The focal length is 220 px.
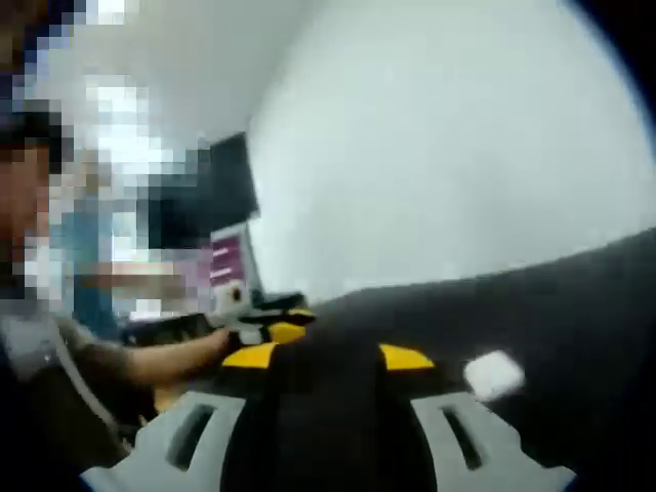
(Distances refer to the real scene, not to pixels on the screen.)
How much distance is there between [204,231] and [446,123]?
0.915 metres

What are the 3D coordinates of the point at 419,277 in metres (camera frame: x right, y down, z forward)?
(0.303, 0.099, 0.670)

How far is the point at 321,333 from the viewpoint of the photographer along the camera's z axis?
0.442 metres

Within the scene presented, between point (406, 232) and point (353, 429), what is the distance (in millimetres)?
637

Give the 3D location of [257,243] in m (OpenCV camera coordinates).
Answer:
(-0.722, -0.040, 2.155)

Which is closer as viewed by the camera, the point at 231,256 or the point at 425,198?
the point at 425,198

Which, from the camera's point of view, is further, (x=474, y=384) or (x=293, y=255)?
(x=293, y=255)

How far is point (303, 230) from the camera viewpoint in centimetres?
130.2

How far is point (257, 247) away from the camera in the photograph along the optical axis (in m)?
2.185

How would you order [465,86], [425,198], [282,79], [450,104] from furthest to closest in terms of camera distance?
[282,79] → [425,198] → [450,104] → [465,86]

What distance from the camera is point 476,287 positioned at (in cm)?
39.4

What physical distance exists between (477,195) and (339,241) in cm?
66.1

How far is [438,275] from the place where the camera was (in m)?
0.606

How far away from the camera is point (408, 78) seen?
1.607 feet

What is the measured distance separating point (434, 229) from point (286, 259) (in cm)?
120.0

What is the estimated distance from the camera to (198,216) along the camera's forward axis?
0.763 m

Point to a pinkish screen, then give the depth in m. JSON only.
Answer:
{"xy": [228, 261], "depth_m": 0.806}

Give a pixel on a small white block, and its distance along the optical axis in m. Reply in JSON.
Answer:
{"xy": [493, 374], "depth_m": 0.112}

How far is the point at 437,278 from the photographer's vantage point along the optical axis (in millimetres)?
611
